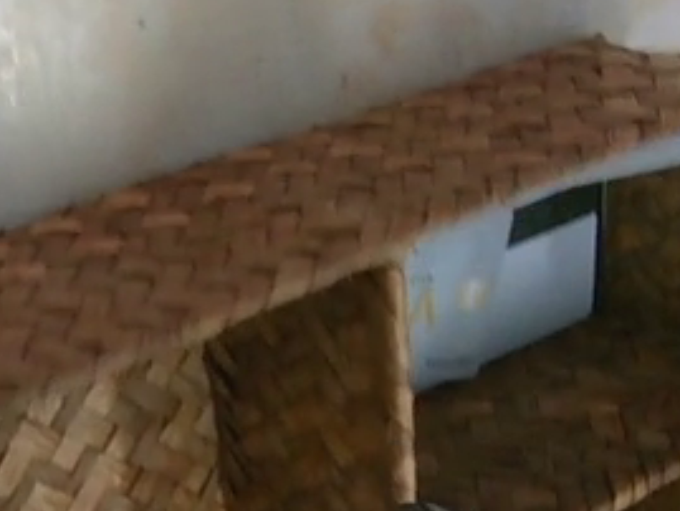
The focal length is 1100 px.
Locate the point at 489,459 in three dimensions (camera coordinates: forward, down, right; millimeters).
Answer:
(317, 57, 40)

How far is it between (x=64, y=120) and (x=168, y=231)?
0.044 m

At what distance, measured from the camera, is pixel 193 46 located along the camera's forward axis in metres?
0.273

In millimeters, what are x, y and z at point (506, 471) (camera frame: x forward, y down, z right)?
(311, 59, 44)

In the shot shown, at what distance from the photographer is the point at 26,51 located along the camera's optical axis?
9.63 inches

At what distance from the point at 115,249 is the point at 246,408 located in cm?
7.5

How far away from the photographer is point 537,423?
0.333m

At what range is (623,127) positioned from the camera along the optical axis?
0.275 metres

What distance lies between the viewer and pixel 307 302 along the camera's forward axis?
0.249 meters

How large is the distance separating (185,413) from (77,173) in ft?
0.249

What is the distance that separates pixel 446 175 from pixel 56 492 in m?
0.125

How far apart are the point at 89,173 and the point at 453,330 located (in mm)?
135

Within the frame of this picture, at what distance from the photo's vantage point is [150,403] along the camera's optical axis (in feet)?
0.945

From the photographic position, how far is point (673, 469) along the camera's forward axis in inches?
12.29

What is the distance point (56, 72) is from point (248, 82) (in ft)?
0.178

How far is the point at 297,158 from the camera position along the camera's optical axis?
0.269 meters

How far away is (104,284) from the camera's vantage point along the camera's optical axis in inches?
8.33

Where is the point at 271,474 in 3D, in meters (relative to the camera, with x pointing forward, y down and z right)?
(0.285, 0.057, -0.018)
